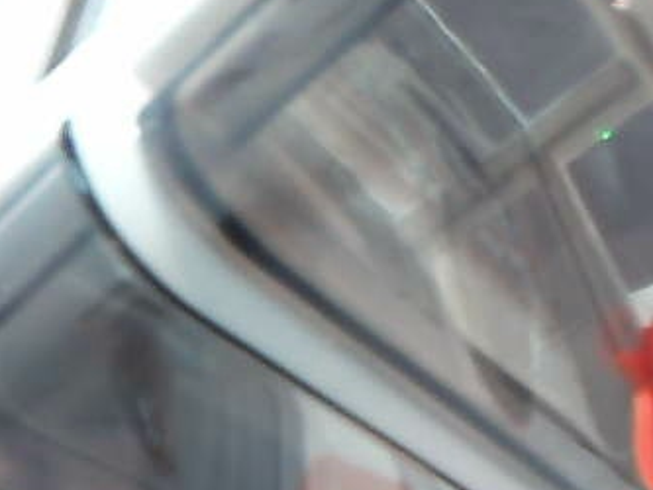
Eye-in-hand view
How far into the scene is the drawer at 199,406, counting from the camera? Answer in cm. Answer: 10.6
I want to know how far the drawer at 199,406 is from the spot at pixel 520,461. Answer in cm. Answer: 4.1
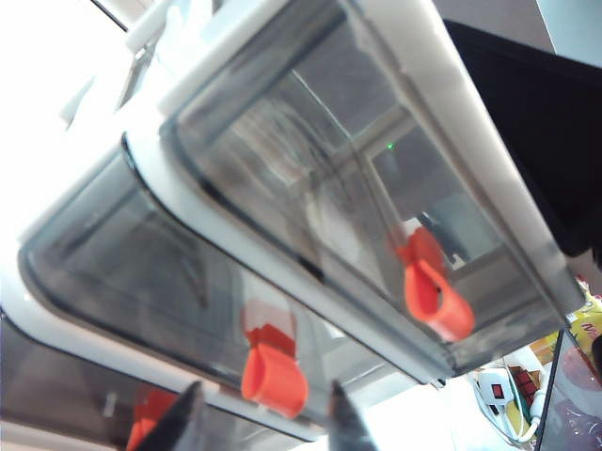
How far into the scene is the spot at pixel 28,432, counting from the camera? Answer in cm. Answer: 12.9
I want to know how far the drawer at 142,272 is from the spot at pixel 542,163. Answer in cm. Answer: 12.1
